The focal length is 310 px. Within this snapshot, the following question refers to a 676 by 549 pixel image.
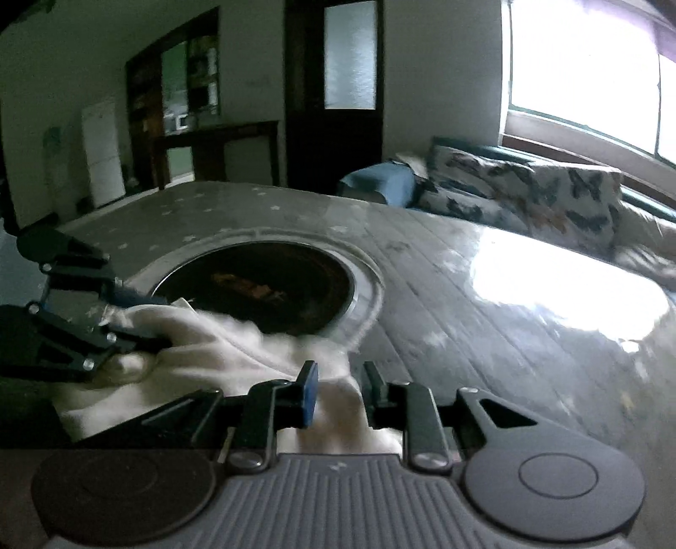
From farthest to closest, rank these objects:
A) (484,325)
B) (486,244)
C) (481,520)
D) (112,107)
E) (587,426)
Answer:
(112,107), (486,244), (484,325), (587,426), (481,520)

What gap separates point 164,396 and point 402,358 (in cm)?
17.6

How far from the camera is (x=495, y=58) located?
1322 millimetres

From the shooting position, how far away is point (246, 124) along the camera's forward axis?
2183 mm

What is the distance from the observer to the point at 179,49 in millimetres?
2915

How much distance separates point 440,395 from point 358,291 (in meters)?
0.156

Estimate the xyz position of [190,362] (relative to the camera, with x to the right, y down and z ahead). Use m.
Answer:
(-0.089, 0.042, 0.170)

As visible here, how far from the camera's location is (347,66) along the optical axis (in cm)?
214.9

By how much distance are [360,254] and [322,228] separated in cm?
10.5

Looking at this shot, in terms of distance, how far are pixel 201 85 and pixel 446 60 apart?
264.3 cm

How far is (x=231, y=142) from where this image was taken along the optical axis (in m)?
2.583

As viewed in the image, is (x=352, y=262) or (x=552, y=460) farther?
(x=352, y=262)

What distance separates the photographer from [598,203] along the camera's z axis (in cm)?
119.8

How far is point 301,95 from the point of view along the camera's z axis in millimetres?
2247

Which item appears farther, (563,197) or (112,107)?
(112,107)

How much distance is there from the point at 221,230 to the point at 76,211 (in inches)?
175.45

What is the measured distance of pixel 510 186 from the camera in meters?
1.440

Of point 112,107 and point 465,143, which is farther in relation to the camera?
point 112,107

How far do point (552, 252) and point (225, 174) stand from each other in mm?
3019

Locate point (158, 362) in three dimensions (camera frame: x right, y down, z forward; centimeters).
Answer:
(-12.9, 5.0, 19.3)

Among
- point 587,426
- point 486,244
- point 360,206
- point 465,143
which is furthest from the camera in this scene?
point 465,143

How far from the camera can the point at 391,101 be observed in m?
1.810

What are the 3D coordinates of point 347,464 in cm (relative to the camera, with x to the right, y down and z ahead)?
(0.1, 3.4, 5.5)
